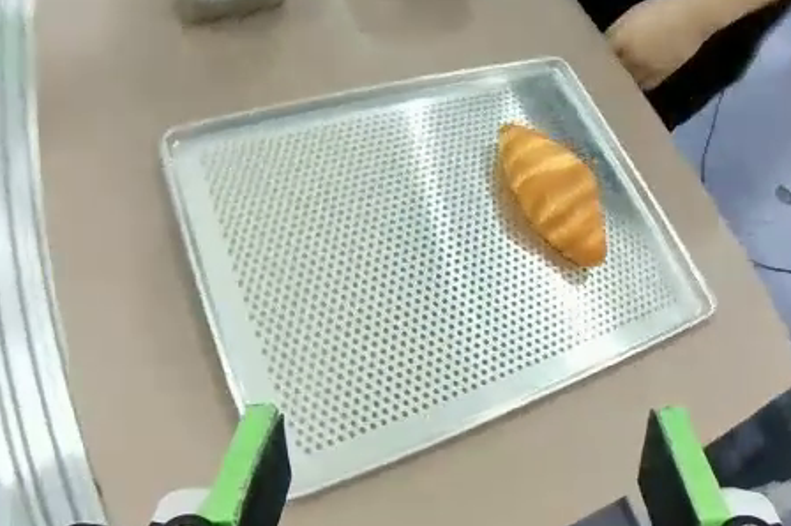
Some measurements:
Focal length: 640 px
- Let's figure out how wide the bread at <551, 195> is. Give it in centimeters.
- 6.7 centimeters
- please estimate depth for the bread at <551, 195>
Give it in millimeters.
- 516 millimeters
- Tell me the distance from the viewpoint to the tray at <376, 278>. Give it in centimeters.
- 48.4 centimeters
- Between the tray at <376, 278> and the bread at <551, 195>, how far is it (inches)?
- 6.1 inches
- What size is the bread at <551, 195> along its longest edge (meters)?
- 0.139 meters
